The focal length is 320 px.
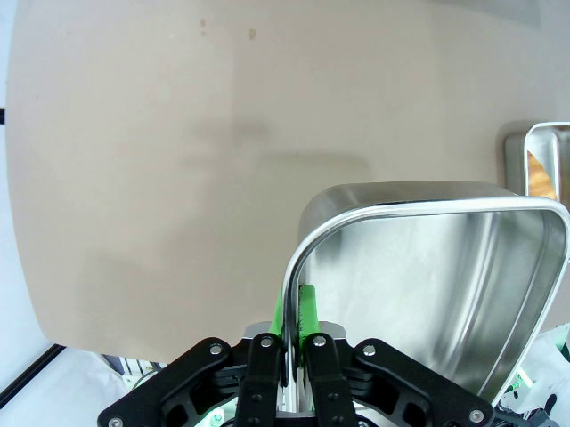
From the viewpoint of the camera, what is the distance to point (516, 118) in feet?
1.055

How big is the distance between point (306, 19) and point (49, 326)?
563 millimetres

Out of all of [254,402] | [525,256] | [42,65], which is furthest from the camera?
[42,65]

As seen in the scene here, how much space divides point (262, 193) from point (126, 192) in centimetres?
16.1

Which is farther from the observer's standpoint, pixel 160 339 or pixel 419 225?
pixel 160 339

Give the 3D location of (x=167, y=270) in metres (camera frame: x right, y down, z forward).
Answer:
(-0.141, 0.063, 0.367)

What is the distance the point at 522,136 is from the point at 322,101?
0.237m

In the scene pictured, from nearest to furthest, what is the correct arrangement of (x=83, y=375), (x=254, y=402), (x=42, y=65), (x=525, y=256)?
(x=254, y=402) → (x=525, y=256) → (x=42, y=65) → (x=83, y=375)

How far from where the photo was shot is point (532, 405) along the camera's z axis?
0.488 m

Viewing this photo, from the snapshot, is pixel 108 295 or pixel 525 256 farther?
pixel 108 295

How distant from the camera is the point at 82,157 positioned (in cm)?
33.7

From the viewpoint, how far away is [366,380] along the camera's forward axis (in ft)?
0.320

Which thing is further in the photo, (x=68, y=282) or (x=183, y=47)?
(x=68, y=282)

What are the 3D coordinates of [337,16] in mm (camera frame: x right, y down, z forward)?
(58, -220, 301)

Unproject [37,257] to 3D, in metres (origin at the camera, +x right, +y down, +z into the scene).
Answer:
(-0.358, 0.057, 0.367)

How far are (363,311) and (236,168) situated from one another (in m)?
0.206

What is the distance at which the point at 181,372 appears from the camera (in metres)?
0.092

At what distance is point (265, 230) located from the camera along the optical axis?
0.355m

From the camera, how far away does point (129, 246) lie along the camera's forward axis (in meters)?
0.360

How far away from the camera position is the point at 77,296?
378 mm

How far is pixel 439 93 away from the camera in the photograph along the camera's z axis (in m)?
0.319

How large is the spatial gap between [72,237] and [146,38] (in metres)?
0.267

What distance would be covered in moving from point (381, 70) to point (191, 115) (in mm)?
212
